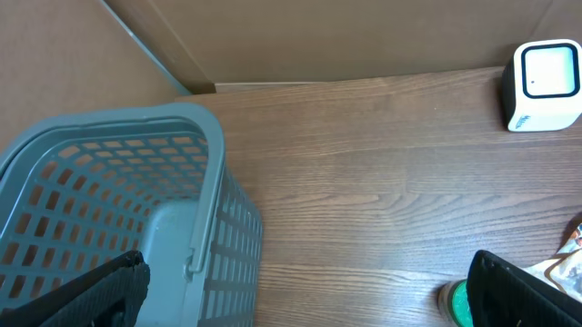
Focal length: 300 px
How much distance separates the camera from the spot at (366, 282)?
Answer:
46.3cm
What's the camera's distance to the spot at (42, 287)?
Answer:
35.9cm
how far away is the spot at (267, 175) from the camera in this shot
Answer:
58.1cm
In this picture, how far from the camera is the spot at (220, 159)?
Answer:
28.3cm
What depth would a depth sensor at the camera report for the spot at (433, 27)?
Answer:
50.1cm
